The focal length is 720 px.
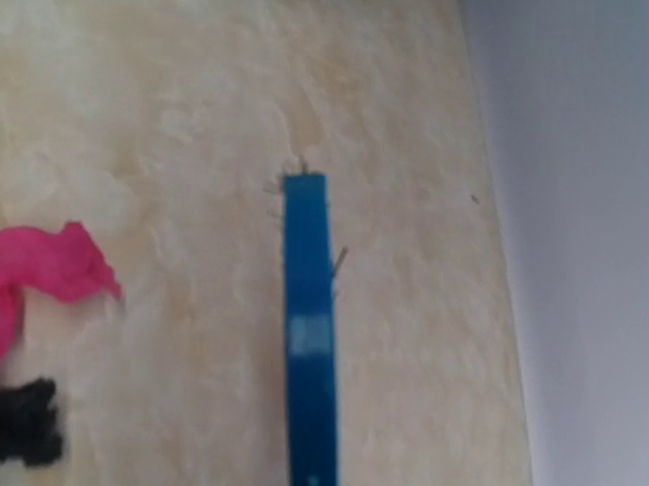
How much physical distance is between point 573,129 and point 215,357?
325 millimetres

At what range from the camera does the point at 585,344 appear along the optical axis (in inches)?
18.12

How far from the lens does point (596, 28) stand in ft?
1.560

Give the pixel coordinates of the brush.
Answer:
[308,375]

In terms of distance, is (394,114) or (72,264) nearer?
(72,264)

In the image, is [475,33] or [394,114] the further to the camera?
[475,33]

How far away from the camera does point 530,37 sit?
1.669 ft

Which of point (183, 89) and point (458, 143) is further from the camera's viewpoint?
point (458, 143)

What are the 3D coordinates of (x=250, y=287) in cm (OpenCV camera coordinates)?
(-3.0, 1.8, 29.2)

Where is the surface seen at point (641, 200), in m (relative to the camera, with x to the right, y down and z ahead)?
(0.207, -0.027, 0.445)

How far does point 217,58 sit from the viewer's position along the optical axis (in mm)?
308

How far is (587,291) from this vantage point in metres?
0.463

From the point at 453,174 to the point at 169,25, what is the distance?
22.0cm

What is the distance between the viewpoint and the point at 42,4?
24.4 cm

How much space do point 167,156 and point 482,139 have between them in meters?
0.279

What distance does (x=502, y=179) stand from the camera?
51.2 cm

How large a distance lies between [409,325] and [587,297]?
15.9cm

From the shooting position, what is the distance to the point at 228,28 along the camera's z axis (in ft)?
1.043
